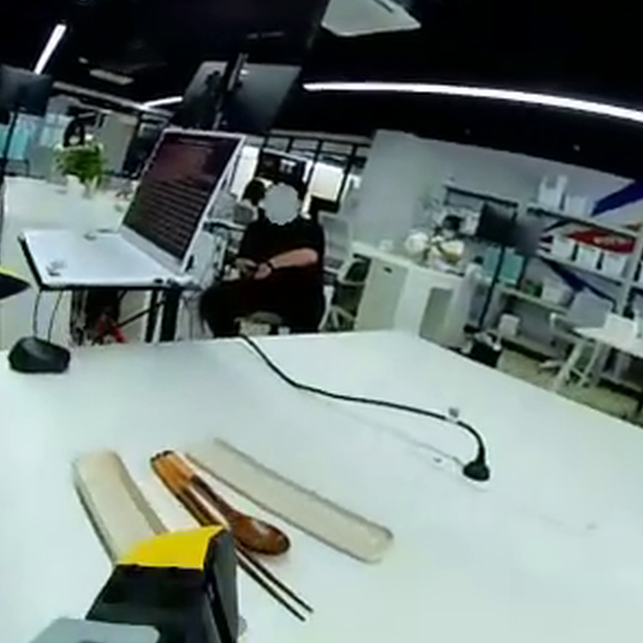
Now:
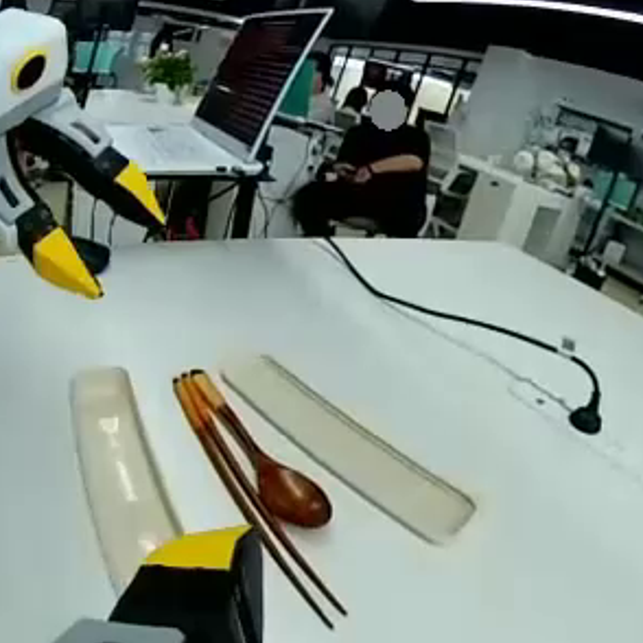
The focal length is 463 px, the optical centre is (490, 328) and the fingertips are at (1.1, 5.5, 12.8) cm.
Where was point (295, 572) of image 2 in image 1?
[268, 584]
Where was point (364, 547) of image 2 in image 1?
[316, 568]
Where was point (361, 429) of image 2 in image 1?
[300, 488]
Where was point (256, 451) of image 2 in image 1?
[226, 507]
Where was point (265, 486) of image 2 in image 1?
[237, 529]
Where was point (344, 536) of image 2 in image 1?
[300, 561]
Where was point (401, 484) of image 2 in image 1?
[335, 523]
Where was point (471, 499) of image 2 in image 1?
[388, 530]
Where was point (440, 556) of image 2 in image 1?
[372, 570]
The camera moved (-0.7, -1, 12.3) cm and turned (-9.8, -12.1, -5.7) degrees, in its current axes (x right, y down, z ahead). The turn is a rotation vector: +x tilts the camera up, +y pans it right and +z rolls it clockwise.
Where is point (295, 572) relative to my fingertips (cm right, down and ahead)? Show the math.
Match in image 1: (268, 584)
Lens distortion: too large to triangulate
Depth: about 21.8 cm
Right of the camera: about -11.0 cm
Down from the camera: about 13.9 cm
From the fingertips = (right, down, depth) - fingertips = (-11.0, 13.9, 21.8) - (1.1, 5.5, 12.8) = (-12.1, 8.4, 9.0) cm
Between the fingers? no
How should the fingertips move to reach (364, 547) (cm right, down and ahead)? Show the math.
Match in image 1: (316, 568)
Lens distortion: too large to triangulate
Depth: about 25.4 cm
Right of the camera: about -7.8 cm
Down from the camera: about 13.5 cm
From the fingertips = (right, down, depth) - fingertips = (-7.8, 13.5, 25.4) - (1.1, 5.5, 12.8) = (-8.9, 8.0, 12.6) cm
Between the fingers? no
